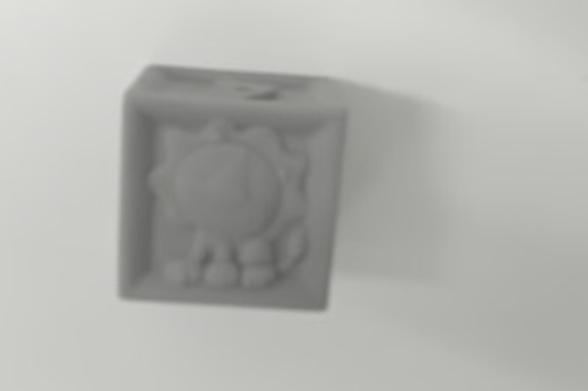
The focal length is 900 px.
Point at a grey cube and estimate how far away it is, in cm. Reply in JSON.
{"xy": [233, 151], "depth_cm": 22.1}
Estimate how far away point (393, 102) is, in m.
0.268
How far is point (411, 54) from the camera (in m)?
0.264
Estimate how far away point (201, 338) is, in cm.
28.9
